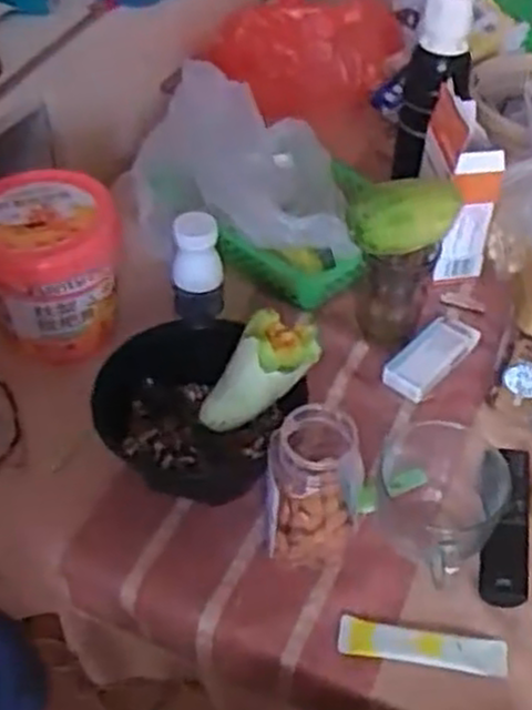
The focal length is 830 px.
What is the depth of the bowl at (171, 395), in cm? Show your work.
Edge pixels: (119, 346), (262, 473)
Physical size ≈ 16.3 cm
Size in the image = √((262 − 119)² + (473 − 346)²) = 191 px
Distance = focal length × physical size ÷ size in the image = 830 × 16.3 ÷ 191 = 70.8 cm
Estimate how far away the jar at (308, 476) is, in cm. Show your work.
Edge pixels: (314, 404), (314, 568)
Physical size ≈ 12.2 cm
Size in the image = 568 − 404 = 164 px
Distance = focal length × physical size ÷ size in the image = 830 × 12.2 ÷ 164 = 61.7 cm
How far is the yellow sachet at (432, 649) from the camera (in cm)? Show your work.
Edge pixels: (338, 633), (507, 662)
Physical size ≈ 12.7 cm
Size in the image = √((507 − 338)² + (662 − 633)²) = 171 px
Distance = focal length × physical size ÷ size in the image = 830 × 12.7 ÷ 171 = 61.6 cm
